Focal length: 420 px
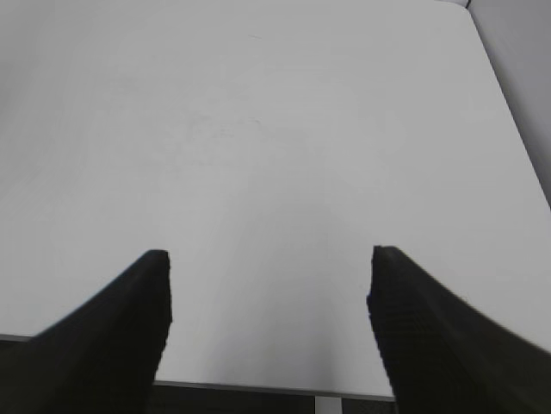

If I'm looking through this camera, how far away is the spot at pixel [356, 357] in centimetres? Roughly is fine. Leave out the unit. 34
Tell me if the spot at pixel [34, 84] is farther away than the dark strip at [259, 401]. Yes.
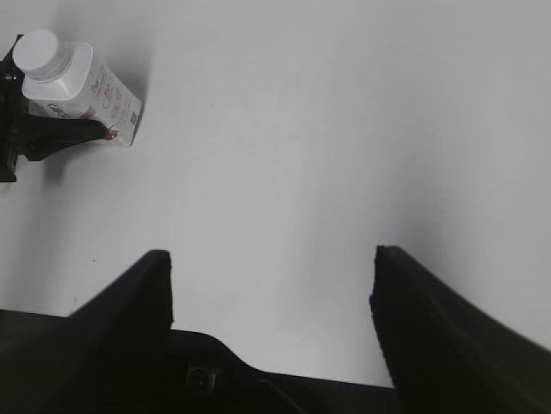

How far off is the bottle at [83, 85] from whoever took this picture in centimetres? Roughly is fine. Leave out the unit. 36
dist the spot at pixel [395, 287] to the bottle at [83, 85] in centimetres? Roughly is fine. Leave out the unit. 34
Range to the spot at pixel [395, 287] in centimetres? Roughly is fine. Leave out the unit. 10
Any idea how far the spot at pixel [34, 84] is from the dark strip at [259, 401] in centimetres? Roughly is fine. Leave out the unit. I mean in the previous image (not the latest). 42
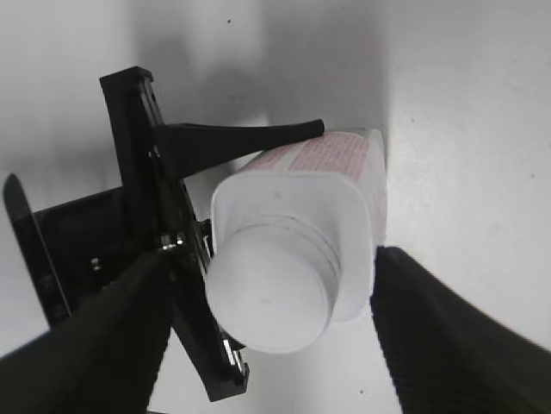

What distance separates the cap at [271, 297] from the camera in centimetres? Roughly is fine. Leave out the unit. 11
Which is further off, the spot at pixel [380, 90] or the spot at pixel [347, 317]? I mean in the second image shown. spot at pixel [380, 90]
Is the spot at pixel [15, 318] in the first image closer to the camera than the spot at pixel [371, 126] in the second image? Yes.
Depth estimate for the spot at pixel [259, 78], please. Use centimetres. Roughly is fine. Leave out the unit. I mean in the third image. 22
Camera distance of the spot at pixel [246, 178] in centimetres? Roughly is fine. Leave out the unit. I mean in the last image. 14
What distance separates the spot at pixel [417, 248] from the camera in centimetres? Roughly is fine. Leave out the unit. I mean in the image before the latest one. 37
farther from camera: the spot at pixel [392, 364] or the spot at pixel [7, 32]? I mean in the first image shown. spot at pixel [7, 32]
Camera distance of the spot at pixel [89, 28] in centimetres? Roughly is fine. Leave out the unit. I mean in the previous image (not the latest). 50
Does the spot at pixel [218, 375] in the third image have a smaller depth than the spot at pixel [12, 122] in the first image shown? Yes.
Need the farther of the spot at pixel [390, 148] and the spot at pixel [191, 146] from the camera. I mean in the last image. spot at pixel [390, 148]
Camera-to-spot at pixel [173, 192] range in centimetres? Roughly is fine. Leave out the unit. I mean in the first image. 42
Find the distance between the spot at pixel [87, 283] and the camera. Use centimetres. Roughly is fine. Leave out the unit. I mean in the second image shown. 40
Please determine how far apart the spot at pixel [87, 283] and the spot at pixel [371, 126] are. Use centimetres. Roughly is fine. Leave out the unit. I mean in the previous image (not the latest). 31
